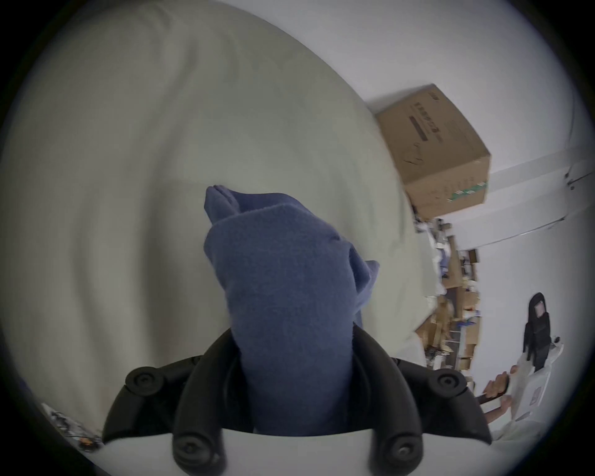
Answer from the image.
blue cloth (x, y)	column 283, row 289
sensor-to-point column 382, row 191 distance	0.450 meters
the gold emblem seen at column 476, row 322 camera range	not visible
